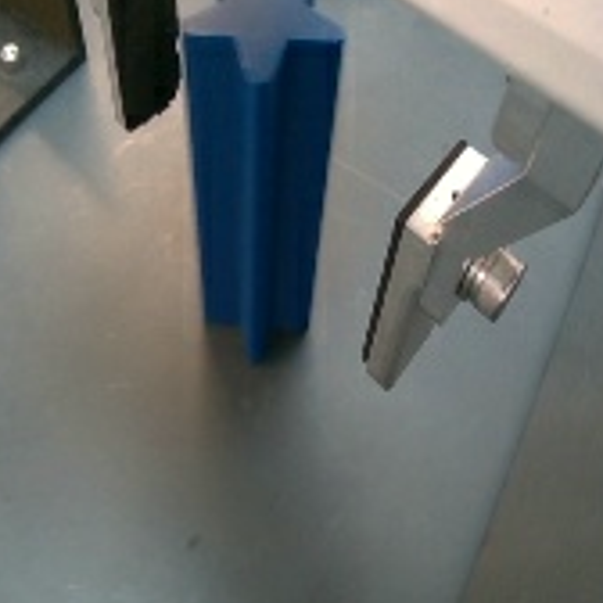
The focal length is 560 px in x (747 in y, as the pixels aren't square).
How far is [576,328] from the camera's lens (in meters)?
0.224

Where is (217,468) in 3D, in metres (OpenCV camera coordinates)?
(-0.030, 0.045, 0.197)

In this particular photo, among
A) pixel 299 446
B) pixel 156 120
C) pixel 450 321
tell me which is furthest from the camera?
pixel 156 120

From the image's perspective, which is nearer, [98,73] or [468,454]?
[468,454]

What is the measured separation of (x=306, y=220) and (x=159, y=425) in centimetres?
7.8

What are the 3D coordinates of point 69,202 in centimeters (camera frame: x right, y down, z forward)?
(-10.6, -3.4, 24.6)

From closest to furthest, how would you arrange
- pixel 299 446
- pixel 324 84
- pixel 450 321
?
pixel 324 84
pixel 299 446
pixel 450 321

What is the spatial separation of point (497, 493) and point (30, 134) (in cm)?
23.9

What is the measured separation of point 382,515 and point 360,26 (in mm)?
211

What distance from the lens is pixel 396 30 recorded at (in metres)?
0.320

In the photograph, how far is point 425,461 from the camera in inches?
8.11

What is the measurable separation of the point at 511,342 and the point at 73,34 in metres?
0.237

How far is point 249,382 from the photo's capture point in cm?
21.3

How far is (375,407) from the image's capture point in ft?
0.701

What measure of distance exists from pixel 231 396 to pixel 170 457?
1.13 inches

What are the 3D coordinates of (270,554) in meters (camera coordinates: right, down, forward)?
(-0.010, 0.063, 0.185)

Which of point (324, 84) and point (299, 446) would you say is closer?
point (324, 84)

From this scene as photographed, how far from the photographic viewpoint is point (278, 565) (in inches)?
7.24

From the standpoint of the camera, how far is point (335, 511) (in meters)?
0.194

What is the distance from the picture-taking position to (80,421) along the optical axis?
199 mm

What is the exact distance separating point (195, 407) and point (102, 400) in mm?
36

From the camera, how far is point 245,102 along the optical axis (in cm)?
14.4

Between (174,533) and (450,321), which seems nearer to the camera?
(174,533)
